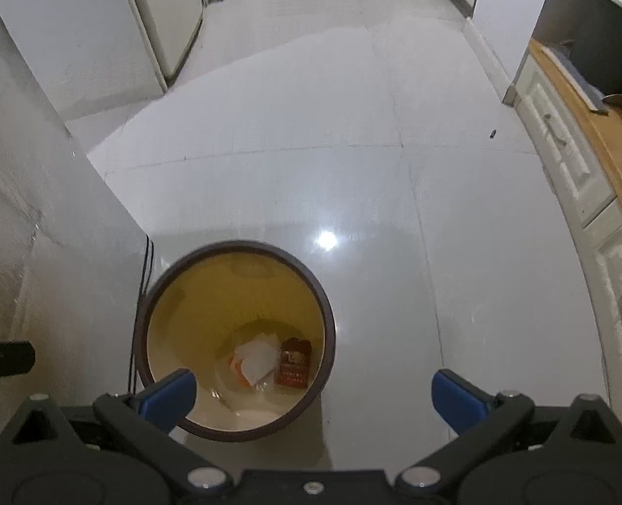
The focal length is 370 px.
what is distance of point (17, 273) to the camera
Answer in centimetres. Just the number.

33.2

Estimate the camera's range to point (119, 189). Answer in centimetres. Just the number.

86.1

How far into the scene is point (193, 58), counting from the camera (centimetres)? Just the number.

111.8

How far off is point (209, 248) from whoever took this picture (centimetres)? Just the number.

46.7

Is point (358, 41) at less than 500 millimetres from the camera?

Nope

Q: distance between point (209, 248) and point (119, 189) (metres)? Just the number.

0.567

